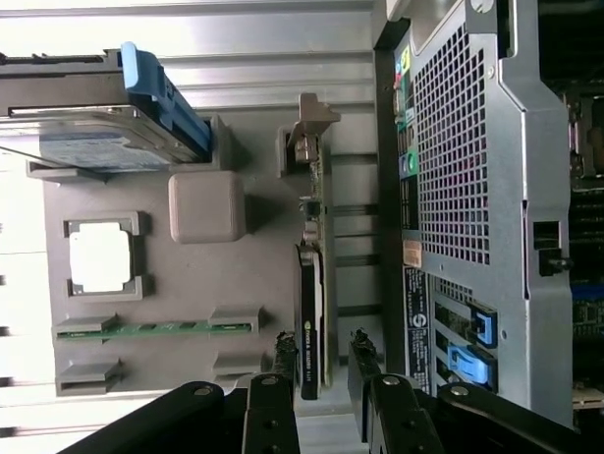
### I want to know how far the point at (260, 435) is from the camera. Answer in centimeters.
Approx. 8 centimeters.

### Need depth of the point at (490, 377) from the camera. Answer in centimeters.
Approx. 16 centimeters.

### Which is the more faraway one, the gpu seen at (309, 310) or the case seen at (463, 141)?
The gpu.

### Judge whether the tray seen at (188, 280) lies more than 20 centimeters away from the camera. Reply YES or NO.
YES.

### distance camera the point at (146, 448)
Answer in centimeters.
Approx. 8 centimeters.

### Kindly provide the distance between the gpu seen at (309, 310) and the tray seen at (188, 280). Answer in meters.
Approx. 0.12 meters.

